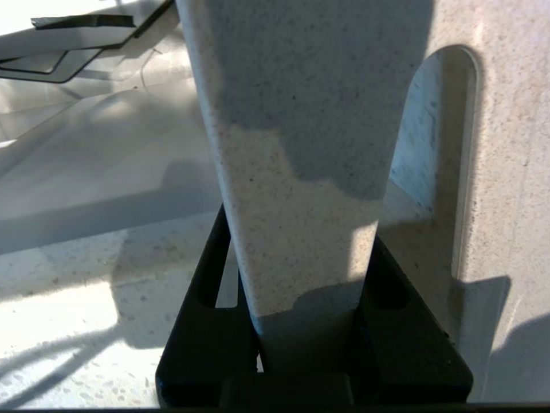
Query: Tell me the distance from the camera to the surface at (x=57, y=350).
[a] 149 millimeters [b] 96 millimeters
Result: [a]
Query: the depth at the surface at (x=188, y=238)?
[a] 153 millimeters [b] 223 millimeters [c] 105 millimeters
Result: [a]
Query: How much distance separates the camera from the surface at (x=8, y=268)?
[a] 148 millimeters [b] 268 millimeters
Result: [a]
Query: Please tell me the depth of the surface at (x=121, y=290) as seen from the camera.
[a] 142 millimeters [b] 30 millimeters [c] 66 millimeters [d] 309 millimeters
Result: [a]
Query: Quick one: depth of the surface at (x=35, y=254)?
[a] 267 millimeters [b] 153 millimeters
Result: [b]
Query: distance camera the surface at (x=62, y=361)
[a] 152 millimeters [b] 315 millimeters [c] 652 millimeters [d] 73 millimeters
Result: [a]
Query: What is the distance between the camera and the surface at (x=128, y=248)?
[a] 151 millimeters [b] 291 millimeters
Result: [a]
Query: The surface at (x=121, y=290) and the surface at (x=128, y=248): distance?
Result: 18 millimeters
